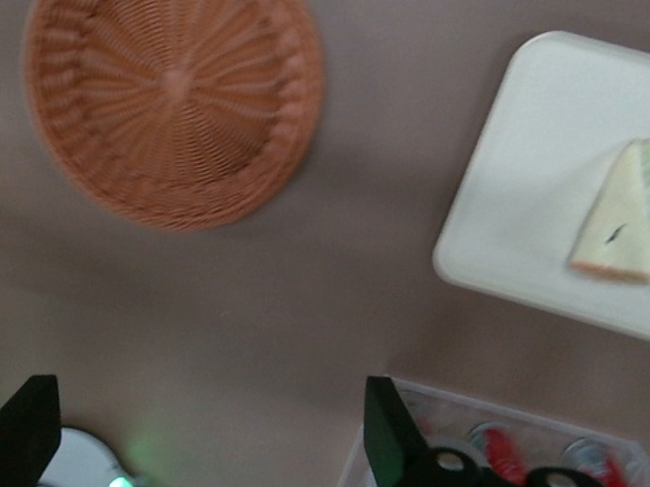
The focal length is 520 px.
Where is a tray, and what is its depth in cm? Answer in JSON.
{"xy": [531, 177], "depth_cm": 52.4}
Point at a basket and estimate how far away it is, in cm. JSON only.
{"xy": [174, 68], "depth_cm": 53.4}
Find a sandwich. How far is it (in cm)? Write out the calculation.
Position in the image: (627, 217)
Endpoints: (624, 149), (624, 281)
Apparent size = 281 - 149 = 132 px
Real size: about 13.6 cm
Depth = focal length * real size / apparent size = 520 * 13.6 / 132 = 53.6 cm
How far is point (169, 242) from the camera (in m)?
0.610
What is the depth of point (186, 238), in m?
0.605
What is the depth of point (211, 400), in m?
0.674
